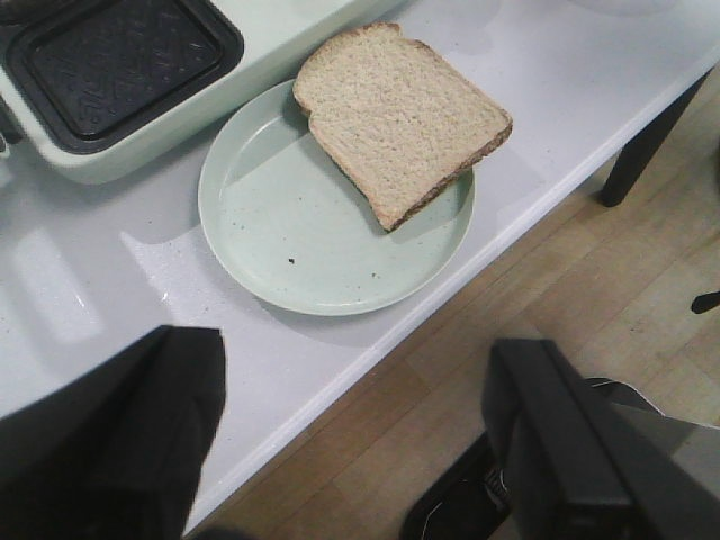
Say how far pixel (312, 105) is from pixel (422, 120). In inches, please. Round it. 3 in
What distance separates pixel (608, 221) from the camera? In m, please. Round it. About 1.21 m.
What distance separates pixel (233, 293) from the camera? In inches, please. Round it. 14 in or so.
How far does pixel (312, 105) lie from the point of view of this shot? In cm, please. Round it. I'd say 39 cm.
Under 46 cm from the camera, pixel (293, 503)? No
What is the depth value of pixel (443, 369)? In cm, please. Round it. It's 110 cm away.
